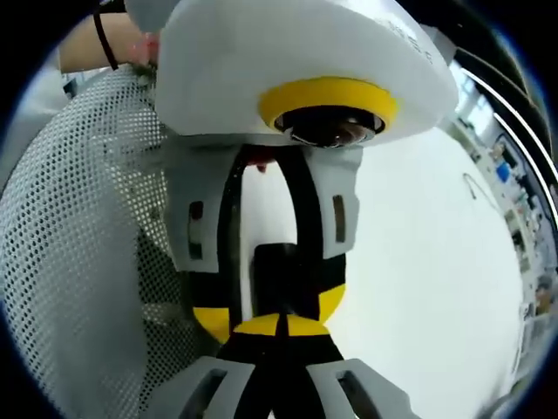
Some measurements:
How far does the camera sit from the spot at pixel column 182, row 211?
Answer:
2.8 inches
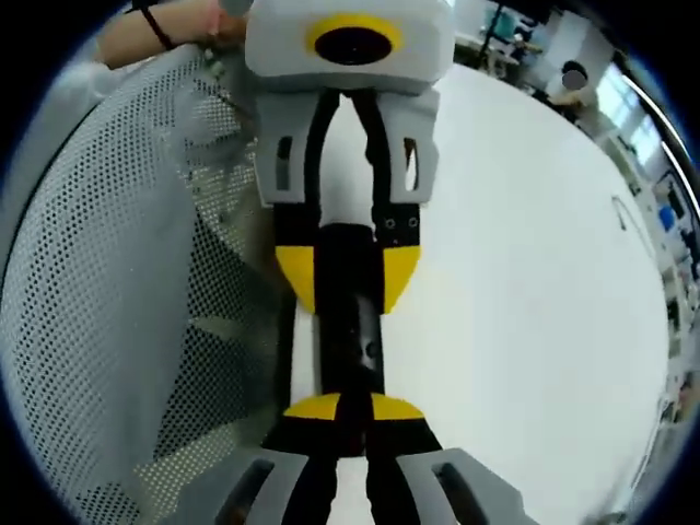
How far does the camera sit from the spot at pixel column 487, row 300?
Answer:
6.1 inches
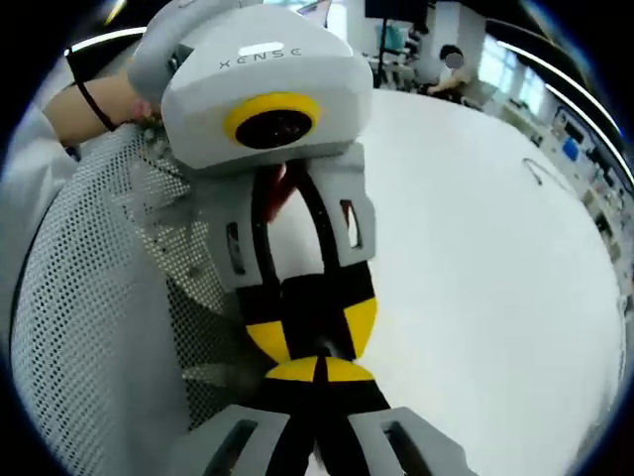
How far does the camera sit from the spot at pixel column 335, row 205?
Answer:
3.8 inches
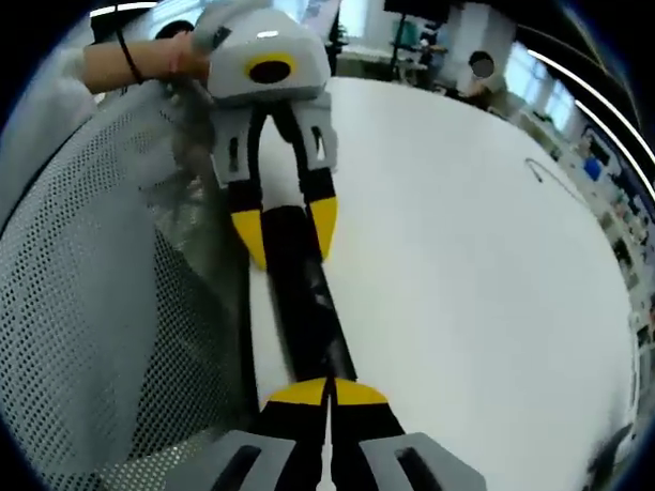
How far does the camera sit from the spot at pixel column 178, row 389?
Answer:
4.0 inches
